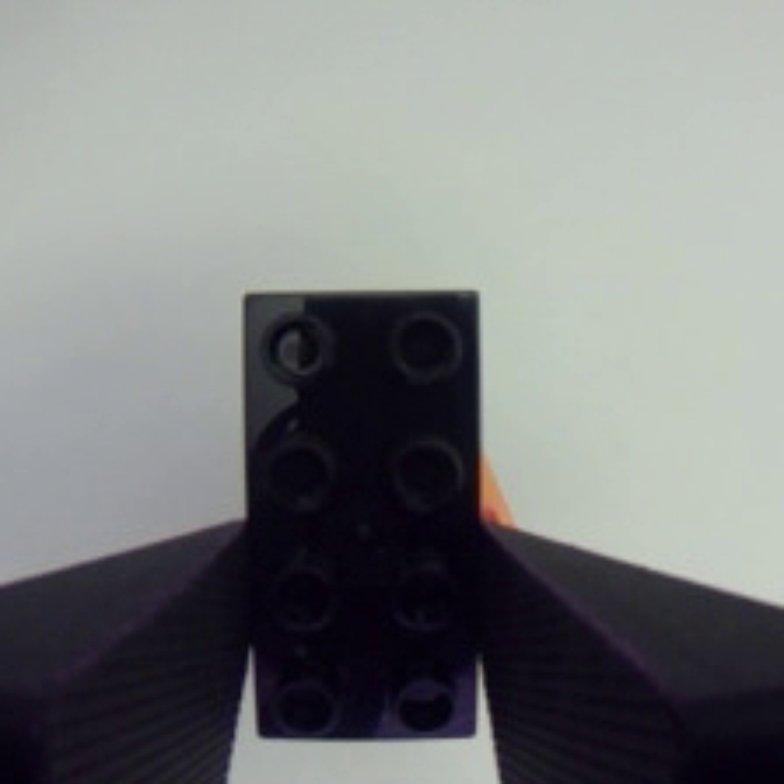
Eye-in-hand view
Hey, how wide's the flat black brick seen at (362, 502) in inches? Roughly 1.2 in
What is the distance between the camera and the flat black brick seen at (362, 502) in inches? Roughly 4.1 in
